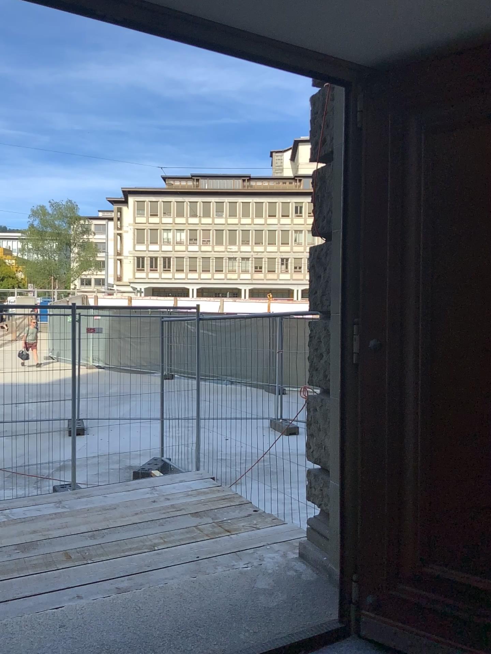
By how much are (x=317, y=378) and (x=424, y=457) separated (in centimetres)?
110

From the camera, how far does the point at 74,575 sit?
339cm

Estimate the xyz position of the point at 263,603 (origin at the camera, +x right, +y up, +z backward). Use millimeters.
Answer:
(106, -1583, -3037)

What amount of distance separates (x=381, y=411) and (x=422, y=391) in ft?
0.77

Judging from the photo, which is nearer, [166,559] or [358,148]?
[358,148]

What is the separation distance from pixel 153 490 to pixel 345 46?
398 centimetres

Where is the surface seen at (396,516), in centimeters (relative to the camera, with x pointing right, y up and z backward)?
(74, -96, -265)

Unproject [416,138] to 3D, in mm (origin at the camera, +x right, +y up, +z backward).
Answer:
(821, 867, -2590)

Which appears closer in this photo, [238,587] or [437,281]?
[437,281]

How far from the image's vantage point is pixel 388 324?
8.79 feet

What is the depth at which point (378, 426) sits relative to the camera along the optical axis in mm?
2705

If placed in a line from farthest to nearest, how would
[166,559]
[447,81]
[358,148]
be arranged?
[166,559] > [358,148] > [447,81]

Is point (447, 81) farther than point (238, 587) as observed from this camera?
No

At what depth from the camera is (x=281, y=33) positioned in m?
2.43

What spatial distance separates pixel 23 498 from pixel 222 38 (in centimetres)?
412

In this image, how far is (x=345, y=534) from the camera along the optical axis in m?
2.89

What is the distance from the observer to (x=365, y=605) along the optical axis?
8.95 ft

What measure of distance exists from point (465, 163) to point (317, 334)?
4.92 ft

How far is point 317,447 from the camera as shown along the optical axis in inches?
140

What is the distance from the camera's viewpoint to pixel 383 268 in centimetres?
269

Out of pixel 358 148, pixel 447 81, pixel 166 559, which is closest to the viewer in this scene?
pixel 447 81

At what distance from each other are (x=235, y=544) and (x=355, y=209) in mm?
2520

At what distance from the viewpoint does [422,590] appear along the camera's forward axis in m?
2.55
